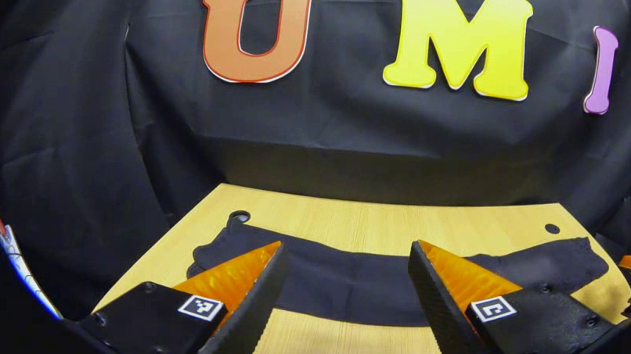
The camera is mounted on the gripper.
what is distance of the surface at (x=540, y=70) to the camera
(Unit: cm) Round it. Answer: 35
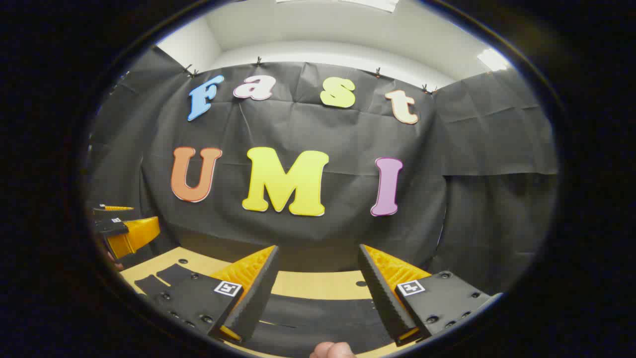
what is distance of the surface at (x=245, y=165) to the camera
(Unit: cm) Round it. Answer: 64
